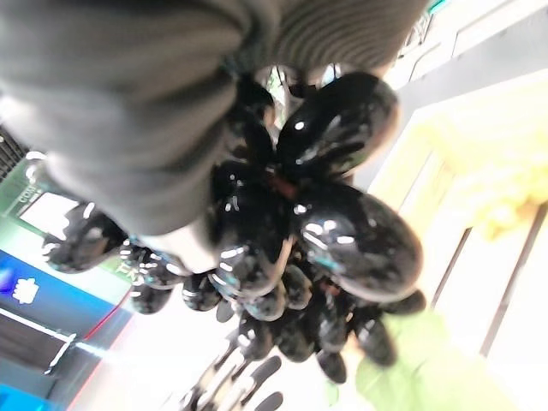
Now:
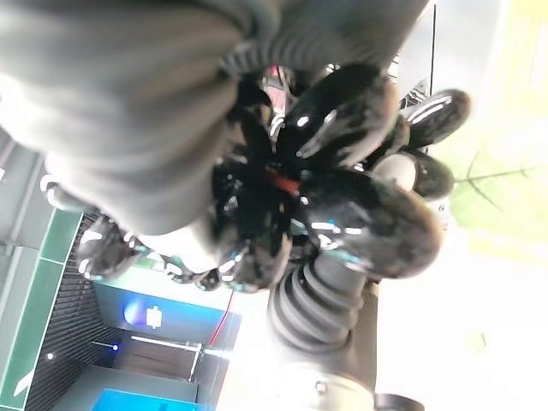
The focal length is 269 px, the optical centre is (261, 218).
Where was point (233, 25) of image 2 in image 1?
on the gripper
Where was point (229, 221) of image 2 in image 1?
moved
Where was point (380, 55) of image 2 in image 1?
on the gripper
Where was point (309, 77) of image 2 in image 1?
on the gripper
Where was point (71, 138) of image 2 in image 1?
moved
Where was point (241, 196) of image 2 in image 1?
moved
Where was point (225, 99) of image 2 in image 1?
on the gripper
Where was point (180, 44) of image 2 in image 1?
on the gripper
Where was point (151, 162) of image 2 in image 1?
on the gripper
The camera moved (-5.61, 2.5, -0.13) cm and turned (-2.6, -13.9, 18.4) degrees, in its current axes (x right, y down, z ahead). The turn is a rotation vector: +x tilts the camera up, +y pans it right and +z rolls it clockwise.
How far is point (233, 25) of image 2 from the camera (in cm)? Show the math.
Same point in image 1: it moves with the camera, so can't triangulate
Estimated depth ≈ 4.9 cm
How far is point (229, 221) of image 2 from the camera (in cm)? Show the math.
Same point in image 1: it moved, so can't triangulate
Estimated depth ≈ 8.3 cm
